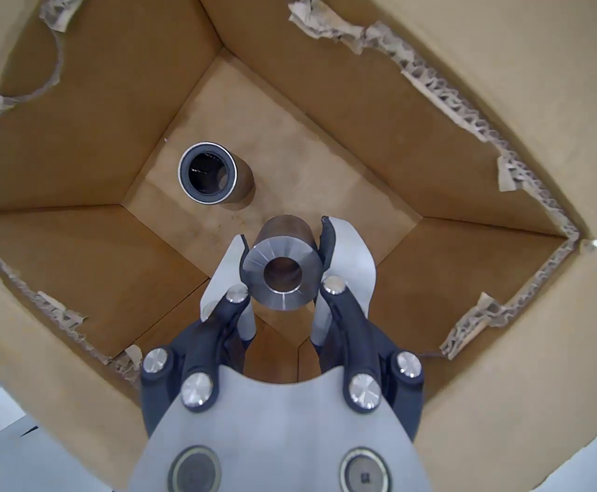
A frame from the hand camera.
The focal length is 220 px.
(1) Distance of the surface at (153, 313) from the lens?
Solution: 0.176 m.
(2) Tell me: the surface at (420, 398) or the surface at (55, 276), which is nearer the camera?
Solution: The surface at (420, 398).
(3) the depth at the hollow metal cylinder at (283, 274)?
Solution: 0.101 m.
